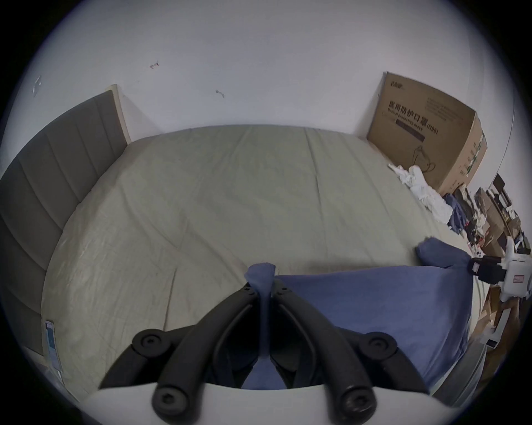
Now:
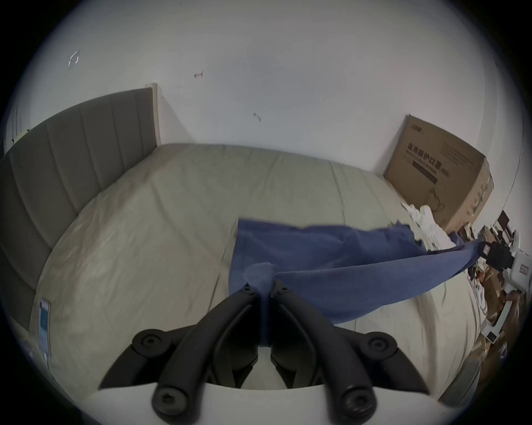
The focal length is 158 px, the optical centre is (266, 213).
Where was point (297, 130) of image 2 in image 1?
[264, 100]
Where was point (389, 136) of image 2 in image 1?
[367, 96]
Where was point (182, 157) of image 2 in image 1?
[149, 151]
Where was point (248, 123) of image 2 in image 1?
[212, 102]
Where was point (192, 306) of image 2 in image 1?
[155, 300]
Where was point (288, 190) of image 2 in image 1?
[253, 164]
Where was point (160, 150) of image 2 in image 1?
[130, 148]
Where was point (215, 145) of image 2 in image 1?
[182, 131]
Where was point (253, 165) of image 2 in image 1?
[218, 144]
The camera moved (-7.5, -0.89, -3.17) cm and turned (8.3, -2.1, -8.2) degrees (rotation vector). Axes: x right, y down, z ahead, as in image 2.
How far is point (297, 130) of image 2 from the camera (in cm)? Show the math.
Same point in image 1: (264, 100)
Lens distortion: too large to triangulate
Estimated depth ≈ 77.3 cm
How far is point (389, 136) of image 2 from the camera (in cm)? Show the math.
Same point in image 1: (367, 96)
Lens distortion: too large to triangulate
Estimated depth ≈ 73.9 cm
